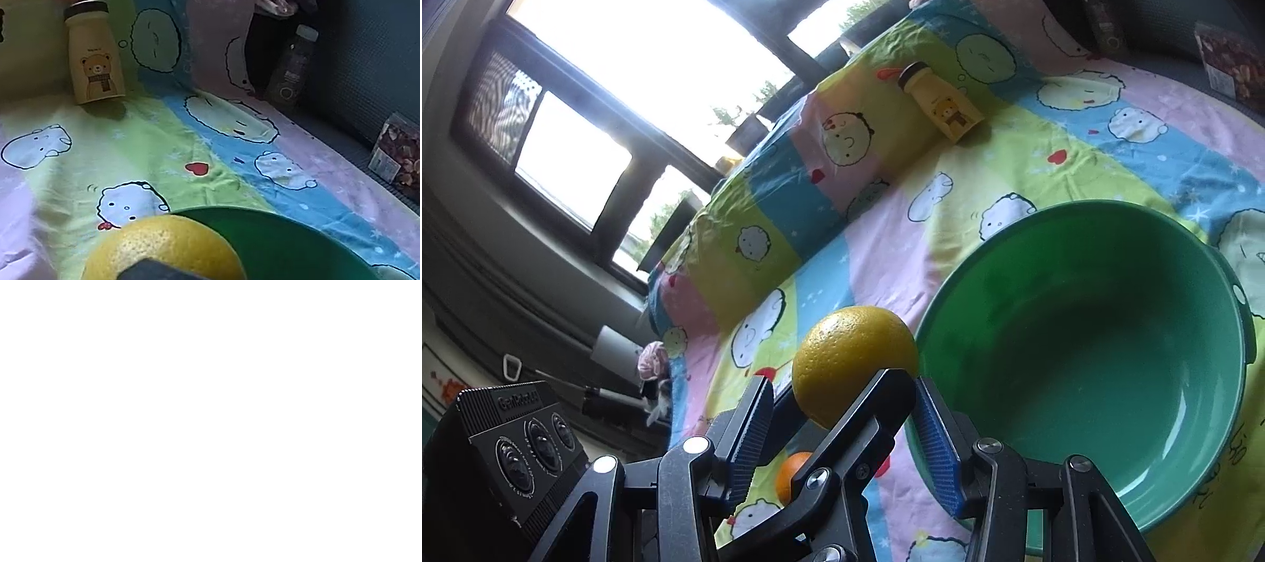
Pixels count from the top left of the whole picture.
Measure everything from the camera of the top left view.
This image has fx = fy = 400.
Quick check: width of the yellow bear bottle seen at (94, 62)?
around 66mm
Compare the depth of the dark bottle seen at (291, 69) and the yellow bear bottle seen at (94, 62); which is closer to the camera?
the yellow bear bottle
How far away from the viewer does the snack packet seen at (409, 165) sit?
around 541mm
